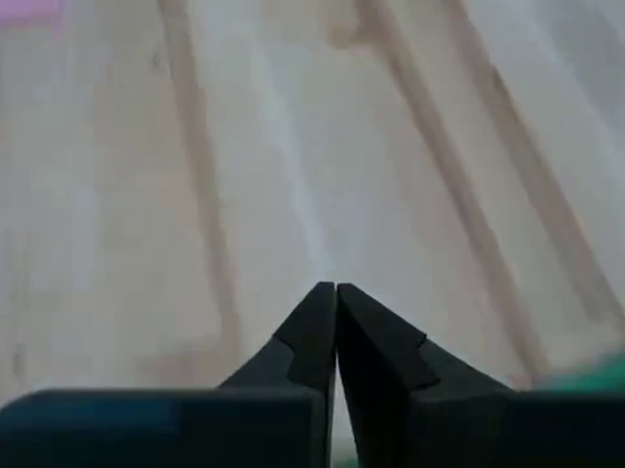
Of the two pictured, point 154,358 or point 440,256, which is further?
point 440,256

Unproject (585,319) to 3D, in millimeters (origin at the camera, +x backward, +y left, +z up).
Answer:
(-192, -123, -38)

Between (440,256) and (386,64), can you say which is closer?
(440,256)

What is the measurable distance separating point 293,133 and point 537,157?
127mm

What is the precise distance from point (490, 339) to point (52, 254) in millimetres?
193

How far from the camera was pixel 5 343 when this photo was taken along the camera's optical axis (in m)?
0.164

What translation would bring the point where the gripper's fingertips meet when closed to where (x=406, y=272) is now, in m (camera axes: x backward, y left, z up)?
(-0.082, -0.035, 0.001)

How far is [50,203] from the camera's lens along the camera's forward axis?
187 mm

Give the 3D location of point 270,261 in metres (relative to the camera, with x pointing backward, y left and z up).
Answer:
(-0.187, 0.019, -0.012)

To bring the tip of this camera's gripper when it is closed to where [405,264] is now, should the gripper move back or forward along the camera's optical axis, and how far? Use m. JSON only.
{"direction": "forward", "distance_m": 0.084}

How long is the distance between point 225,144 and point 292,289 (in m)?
0.079

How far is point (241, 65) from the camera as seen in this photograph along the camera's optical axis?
0.224 metres

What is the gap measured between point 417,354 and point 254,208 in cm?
13.8

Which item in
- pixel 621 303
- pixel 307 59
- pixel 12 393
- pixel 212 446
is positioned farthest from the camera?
pixel 307 59

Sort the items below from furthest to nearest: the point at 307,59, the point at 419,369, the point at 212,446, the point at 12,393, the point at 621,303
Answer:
the point at 307,59
the point at 621,303
the point at 12,393
the point at 419,369
the point at 212,446

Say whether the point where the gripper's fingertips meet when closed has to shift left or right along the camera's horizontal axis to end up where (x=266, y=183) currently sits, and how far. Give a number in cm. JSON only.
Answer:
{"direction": "left", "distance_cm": 3.0}

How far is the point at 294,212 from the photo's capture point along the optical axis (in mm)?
197

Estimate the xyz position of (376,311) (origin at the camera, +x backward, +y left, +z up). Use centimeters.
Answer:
(-8.7, -1.3, -1.6)

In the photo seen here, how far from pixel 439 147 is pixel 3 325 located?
213 millimetres

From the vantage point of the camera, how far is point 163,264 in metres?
0.182

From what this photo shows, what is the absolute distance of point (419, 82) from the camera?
0.758 feet

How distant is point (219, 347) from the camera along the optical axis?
17.2 centimetres

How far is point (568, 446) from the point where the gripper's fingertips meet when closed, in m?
0.075

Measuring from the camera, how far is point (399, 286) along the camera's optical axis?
7.44 inches

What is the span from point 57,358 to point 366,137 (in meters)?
0.170

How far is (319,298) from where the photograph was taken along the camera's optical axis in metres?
0.093

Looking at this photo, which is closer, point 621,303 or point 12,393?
point 12,393
